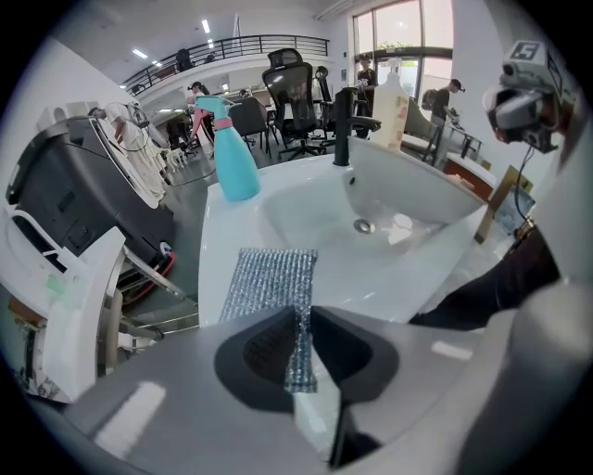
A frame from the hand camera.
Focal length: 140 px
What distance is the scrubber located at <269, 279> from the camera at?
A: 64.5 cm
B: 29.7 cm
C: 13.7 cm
C

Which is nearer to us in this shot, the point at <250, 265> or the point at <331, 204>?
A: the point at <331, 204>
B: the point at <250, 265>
B

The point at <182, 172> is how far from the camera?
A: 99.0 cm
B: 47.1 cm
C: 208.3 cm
C

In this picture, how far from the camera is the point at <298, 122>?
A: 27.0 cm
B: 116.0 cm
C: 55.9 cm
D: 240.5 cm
B

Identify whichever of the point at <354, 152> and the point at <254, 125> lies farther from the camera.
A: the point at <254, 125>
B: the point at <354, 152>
A

